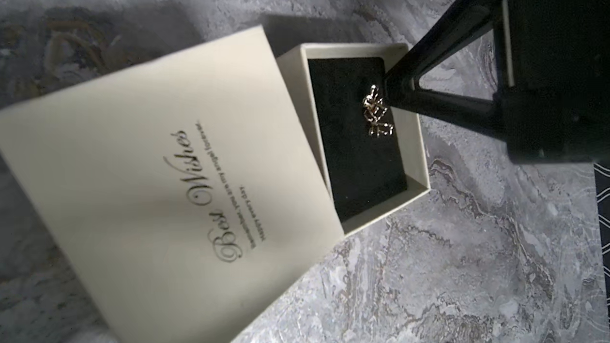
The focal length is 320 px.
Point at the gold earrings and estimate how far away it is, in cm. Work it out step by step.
Pixel: (376, 117)
Edges: (370, 88), (382, 134)
Apparent size = sqrt((382 - 370)^2 + (134 - 88)^2) = 48 px
True size: about 2.4 cm
Depth = focal length * true size / apparent size = 320 * 2.4 / 48 = 16.0 cm
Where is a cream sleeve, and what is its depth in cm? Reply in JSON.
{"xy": [155, 208], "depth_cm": 8.6}
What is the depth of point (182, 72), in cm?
9.3
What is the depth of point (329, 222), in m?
0.123
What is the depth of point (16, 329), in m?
0.096
